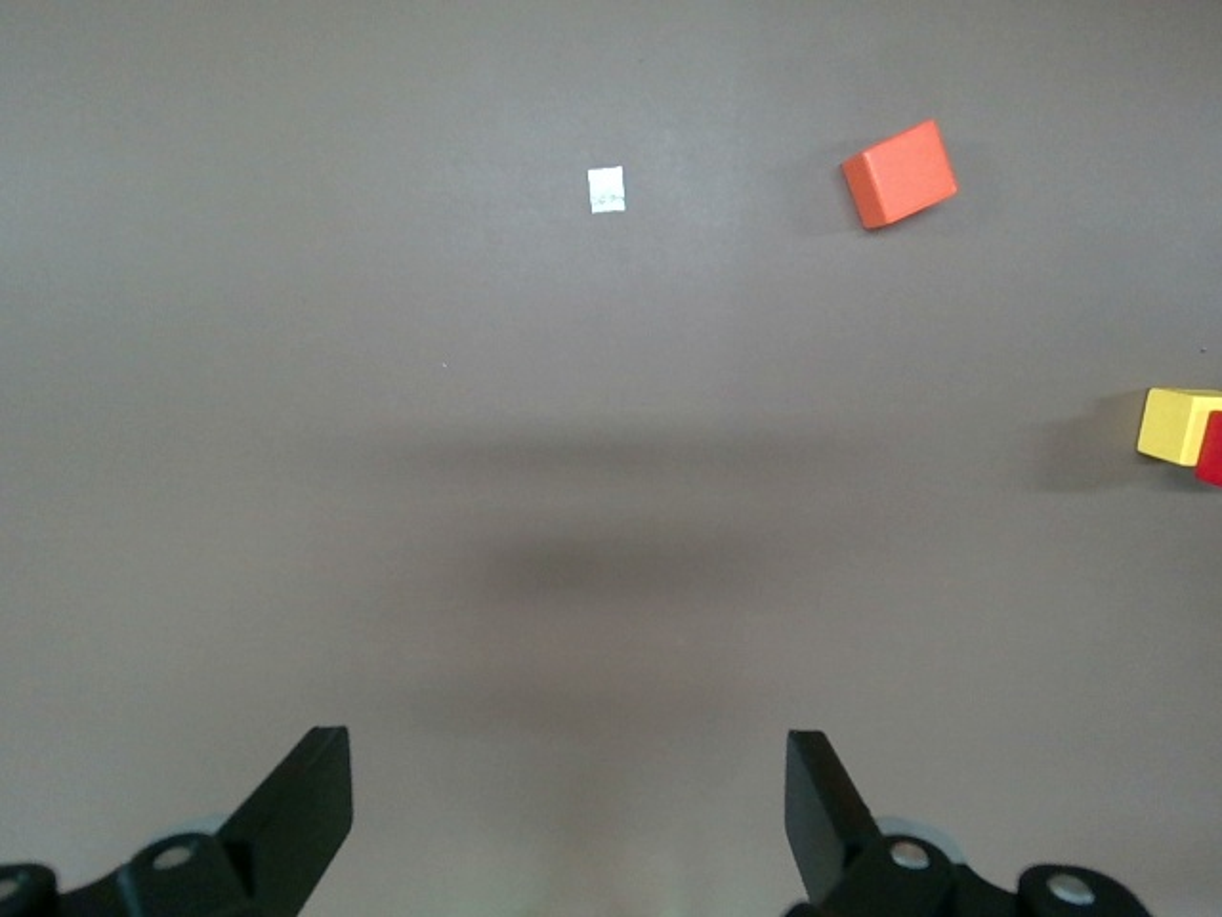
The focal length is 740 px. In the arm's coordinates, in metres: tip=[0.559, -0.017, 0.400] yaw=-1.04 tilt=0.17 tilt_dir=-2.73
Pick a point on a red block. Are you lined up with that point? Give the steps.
Red block: at (902, 176)
Going straight down, the gripper lands at: (613, 412)
Error right in the image ≈ 0.189 m
Error up in the image ≈ 0.160 m
Image right, in the arm's axes = (cos(yaw), sin(yaw)) = (cos(-1.04), sin(-1.04)) = (0.506, -0.862)
Image up, in the arm's axes = (-sin(yaw), cos(yaw)) = (0.862, 0.506)
Move = error right × image right + error up × image up = 0.189 × (0.506, -0.862) + 0.160 × (0.862, 0.506) = (0.234, -0.082) m
Target = tip + move = (0.559, -0.017) + (0.234, -0.082) = (0.793, -0.099) m
Length of the move = √(0.234² + (-0.082)²) = 0.248 m
Lined up (within 0.02 m)? 0.248 ≥ 0.02, so no
